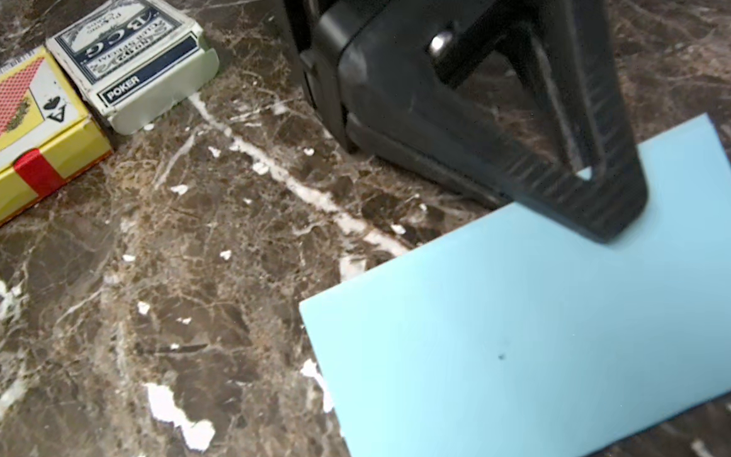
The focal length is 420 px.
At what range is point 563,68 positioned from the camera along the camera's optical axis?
12.2cm

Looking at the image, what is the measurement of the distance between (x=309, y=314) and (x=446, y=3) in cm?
8.0

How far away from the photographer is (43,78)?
21.7 cm

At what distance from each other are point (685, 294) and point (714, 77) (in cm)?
9.1

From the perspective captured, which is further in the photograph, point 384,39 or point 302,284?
point 302,284

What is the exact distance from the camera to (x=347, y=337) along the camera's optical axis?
115mm

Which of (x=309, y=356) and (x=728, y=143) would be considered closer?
(x=309, y=356)

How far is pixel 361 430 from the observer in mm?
104

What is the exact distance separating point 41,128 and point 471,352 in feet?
0.681

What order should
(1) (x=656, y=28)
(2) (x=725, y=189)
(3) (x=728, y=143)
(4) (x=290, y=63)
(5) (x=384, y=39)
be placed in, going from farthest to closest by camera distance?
1. (4) (x=290, y=63)
2. (1) (x=656, y=28)
3. (3) (x=728, y=143)
4. (2) (x=725, y=189)
5. (5) (x=384, y=39)

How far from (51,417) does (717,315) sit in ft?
0.624

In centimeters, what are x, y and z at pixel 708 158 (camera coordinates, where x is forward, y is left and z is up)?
(12.9, -9.1, 1.6)

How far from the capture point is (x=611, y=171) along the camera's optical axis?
11.7 centimetres

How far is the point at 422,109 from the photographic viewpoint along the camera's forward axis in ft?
0.354

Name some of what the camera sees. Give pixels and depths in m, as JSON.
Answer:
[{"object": "paper", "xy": [568, 342], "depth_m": 0.111}]

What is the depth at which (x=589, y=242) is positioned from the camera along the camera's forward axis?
0.120m

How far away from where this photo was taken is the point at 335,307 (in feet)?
0.392

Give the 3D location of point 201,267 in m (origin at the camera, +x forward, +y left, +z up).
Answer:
(0.149, 0.061, -0.014)
